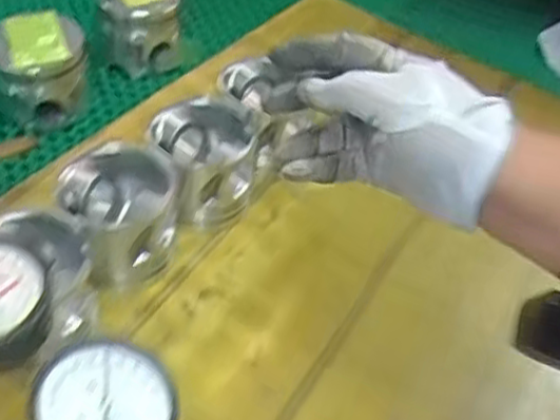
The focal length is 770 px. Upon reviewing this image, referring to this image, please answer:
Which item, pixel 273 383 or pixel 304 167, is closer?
pixel 304 167

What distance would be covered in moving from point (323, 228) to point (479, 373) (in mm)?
184

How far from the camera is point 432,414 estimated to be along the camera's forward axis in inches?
21.90

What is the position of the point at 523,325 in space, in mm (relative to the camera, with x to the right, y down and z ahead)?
(119, 56, 377)

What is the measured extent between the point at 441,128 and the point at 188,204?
32.1 centimetres

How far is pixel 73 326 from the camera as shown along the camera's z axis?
53.1 cm

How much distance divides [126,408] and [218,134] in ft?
1.338

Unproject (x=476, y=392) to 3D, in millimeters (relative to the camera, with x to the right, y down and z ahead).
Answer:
(143, 133, 561)

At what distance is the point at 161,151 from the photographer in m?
0.627

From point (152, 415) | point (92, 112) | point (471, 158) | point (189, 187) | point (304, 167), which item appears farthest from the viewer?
point (92, 112)

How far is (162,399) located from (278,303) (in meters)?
0.316

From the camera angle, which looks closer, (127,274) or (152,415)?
(152,415)

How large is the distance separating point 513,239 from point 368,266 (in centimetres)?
25.6

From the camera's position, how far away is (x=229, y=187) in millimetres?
629

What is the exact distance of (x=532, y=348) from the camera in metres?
0.382

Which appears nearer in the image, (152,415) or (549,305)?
(152,415)

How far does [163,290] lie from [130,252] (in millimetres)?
44

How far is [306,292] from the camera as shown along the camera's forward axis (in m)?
0.620

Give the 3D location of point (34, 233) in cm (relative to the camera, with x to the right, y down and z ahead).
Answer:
(-18.5, 1.8, 57.3)

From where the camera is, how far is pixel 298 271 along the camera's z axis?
64.3 centimetres

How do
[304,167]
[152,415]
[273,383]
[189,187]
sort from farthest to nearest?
1. [189,187]
2. [273,383]
3. [304,167]
4. [152,415]

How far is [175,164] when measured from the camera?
0.601 metres

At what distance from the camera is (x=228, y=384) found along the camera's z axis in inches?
21.75
